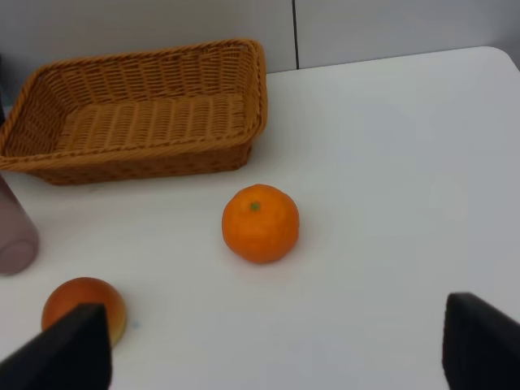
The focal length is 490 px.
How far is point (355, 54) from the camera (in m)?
0.656
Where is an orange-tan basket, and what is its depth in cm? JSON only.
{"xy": [139, 158], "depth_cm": 49.4}
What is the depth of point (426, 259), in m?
0.436
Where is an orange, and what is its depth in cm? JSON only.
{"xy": [260, 223], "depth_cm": 42.3}
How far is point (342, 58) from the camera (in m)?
0.661
